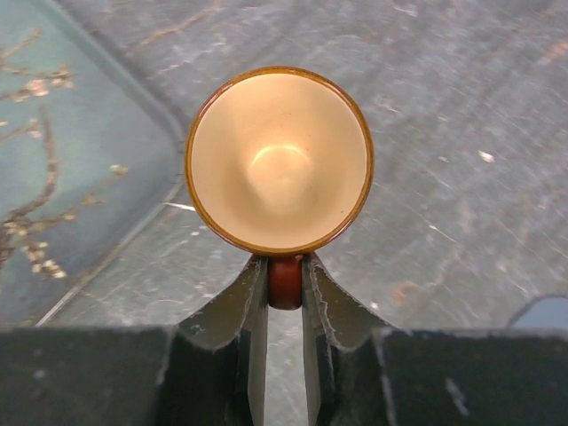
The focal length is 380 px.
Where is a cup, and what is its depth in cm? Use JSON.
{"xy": [279, 154], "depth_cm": 13.1}
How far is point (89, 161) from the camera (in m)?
0.272
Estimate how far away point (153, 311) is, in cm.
26.5
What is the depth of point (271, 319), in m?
0.269
